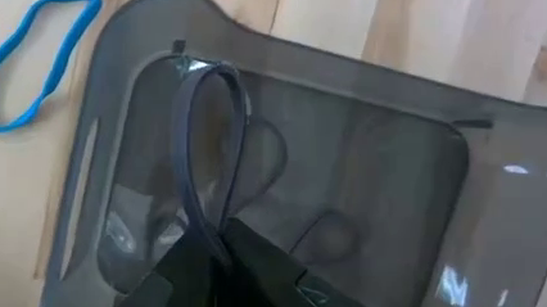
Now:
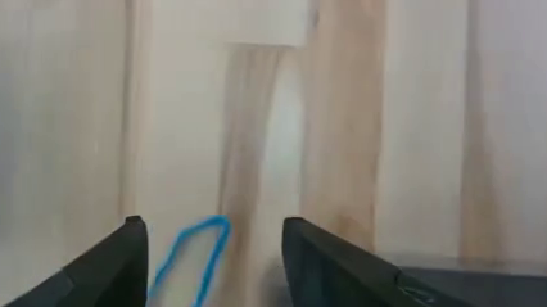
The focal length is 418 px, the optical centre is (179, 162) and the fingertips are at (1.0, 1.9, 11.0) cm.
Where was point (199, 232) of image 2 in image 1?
[64, 7]
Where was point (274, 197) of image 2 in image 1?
out of view
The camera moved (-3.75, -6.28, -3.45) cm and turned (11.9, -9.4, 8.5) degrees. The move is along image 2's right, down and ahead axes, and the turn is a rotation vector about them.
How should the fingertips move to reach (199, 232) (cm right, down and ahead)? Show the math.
In image 1: (64, 7)
Lens distortion: small
Corrected for the turn = (64, 7) rotated by (-11.9, 9.4, -8.5) degrees = (125, 115)
Shift in y = 115 − 232 = -117 px
Pixels from centre = 115 − 162 = -47 px
Depth = (focal length × move down − pixels from centre × move ahead) ÷ shift = (418 × (-6.28) − (-47) × (-3.45)) ÷ (-117) = (-2625.04 − 162.15) ÷ (-117) = -2787.19 ÷ (-117) = 23.8 cm
Right of the camera = (x − centre x) × depth ÷ focal length = (199 − 179) × 23.8 ÷ 418 = 1.1 cm
Down from the camera = (y − centre y) × depth ÷ focal length = (232 − 162) × 23.8 ÷ 418 = 4.0 cm
Offset = (right, down, depth) − fingertips = (1.1, 4.0, 23.8) − (1.0, 1.9, 11.0) = (0.1, 2.1, 12.8) cm
Between the fingers? no
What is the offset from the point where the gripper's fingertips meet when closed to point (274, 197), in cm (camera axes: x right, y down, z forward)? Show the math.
In image 1: out of view, so can't triangulate
Depth by eye ≈ 23.0 cm
Right of the camera = (x − centre x) × depth ÷ focal length = (274 − 179) × 23.0 ÷ 418 = 5.2 cm
Down from the camera = (y − centre y) × depth ÷ focal length = (197 − 162) × 23.0 ÷ 418 = 1.9 cm
Offset = (right, down, depth) − fingertips = (5.2, 1.9, 23.0) − (1.0, 1.9, 11.0) = (4.2, 0.0, 12.0) cm
Between the fingers? no
